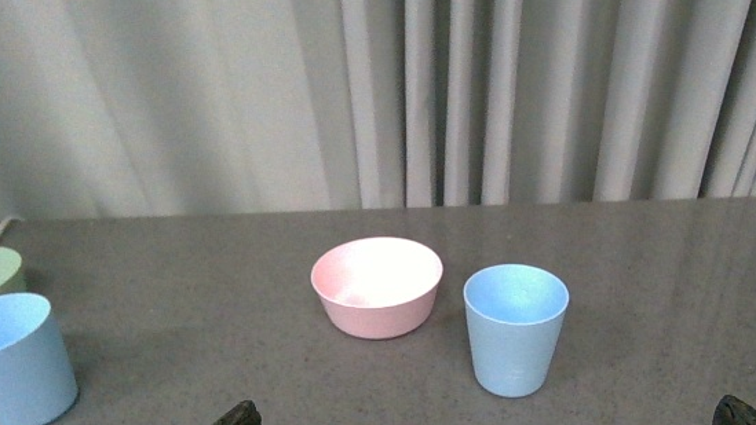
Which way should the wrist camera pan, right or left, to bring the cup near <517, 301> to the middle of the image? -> right
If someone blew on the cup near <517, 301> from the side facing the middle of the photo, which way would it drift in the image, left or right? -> right
